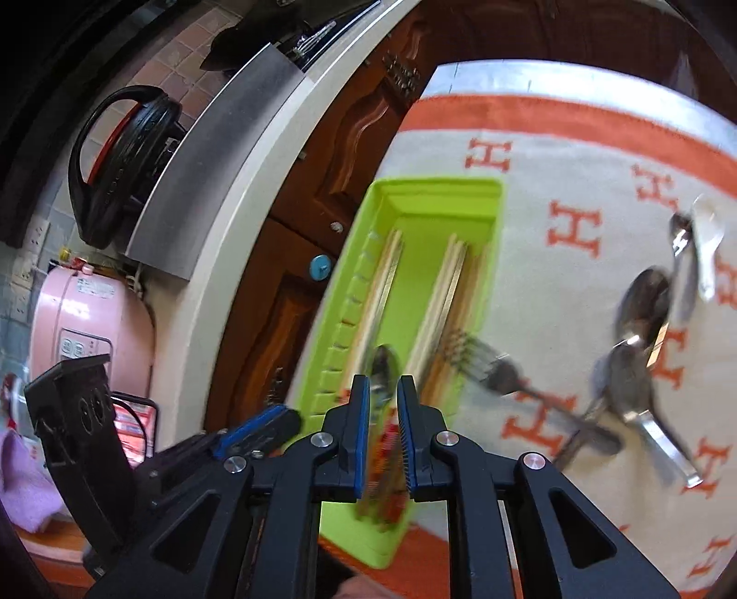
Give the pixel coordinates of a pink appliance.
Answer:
[88, 313]

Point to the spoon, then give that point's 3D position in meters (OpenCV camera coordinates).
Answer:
(385, 364), at (0.003, 0.037, 0.220)

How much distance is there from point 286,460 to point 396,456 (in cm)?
15.7

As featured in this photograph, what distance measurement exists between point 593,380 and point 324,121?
1.400 ft

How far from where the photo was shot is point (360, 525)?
19.5 centimetres

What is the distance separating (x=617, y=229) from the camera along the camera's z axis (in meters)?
0.161

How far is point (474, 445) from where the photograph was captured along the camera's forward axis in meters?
0.073

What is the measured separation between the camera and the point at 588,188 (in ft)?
0.586

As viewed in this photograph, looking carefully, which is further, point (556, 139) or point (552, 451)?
point (556, 139)

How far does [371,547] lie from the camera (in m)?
0.167

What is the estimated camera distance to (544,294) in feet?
0.608

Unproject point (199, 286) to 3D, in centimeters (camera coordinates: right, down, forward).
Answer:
(-19.2, -3.2, 25.4)

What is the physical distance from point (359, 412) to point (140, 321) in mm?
393

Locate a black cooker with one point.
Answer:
(120, 161)

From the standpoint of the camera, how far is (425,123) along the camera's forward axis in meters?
0.286

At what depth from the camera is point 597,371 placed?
15.2 centimetres

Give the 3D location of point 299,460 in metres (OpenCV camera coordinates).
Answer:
(-0.022, 0.039, 0.068)

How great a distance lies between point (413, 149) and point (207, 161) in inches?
9.59

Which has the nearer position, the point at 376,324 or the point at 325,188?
the point at 376,324

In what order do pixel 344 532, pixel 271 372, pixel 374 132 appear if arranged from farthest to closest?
pixel 374 132 → pixel 271 372 → pixel 344 532
